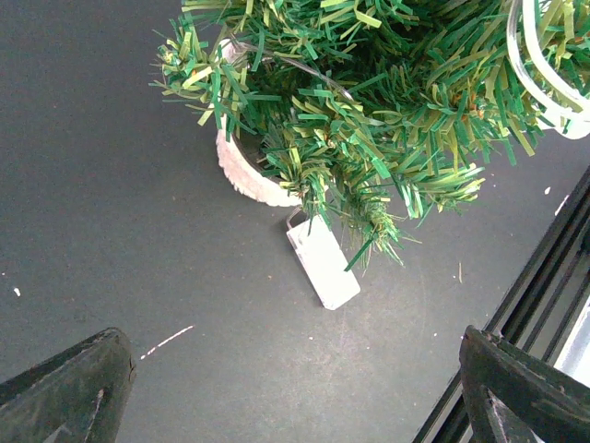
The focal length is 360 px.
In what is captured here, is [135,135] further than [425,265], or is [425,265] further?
[425,265]

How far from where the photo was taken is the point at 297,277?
312 millimetres

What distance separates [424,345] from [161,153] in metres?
0.296

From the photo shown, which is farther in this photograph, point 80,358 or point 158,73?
point 158,73

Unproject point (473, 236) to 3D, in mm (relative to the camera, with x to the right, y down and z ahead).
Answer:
(196, 14, 398)

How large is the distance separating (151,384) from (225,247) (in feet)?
0.368

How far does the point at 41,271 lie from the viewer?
0.802 feet

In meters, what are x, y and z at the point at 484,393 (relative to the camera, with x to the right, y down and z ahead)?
(0.043, 0.039, 0.083)

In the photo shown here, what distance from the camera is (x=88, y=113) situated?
272 millimetres

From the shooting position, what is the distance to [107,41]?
0.287 metres

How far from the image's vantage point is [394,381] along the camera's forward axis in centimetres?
33.2

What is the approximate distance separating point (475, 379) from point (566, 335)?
1.469 ft

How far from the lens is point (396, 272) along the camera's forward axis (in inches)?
13.85

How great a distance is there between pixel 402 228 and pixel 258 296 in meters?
0.162

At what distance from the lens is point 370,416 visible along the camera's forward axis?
31.7 cm

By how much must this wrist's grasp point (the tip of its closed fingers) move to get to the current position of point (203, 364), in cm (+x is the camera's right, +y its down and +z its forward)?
(-7.1, 7.2, 17.7)

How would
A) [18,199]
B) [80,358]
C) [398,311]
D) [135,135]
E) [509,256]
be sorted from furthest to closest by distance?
[509,256]
[398,311]
[135,135]
[18,199]
[80,358]

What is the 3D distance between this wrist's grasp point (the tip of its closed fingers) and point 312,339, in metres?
0.223

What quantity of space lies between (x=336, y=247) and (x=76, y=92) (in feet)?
0.776

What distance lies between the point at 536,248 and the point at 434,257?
0.538ft

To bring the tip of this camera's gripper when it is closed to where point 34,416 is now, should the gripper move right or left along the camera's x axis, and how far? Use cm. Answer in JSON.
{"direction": "left", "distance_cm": 4.5}

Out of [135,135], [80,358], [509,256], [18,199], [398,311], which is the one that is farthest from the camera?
[509,256]

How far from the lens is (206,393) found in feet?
0.885

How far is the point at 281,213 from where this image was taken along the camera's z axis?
31.6 centimetres

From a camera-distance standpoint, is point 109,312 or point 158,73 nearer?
point 109,312

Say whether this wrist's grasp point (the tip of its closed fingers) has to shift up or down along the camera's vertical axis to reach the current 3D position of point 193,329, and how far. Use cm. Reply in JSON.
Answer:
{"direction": "down", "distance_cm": 4.6}

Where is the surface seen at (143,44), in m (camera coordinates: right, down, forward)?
(-0.126, -0.149, 0.297)
